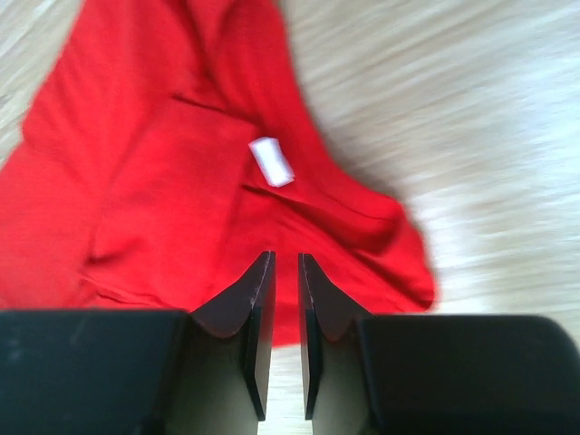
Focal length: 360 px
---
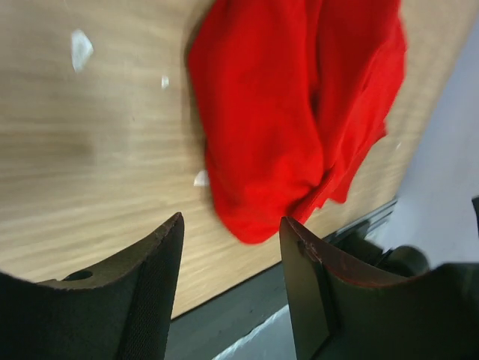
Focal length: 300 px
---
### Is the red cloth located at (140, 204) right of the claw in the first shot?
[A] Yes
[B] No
B

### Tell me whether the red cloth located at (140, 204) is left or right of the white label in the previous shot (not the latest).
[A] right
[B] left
B

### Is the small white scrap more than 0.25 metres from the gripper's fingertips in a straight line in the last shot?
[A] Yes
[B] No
B

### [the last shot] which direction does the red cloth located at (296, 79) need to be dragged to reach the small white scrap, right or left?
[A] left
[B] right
A

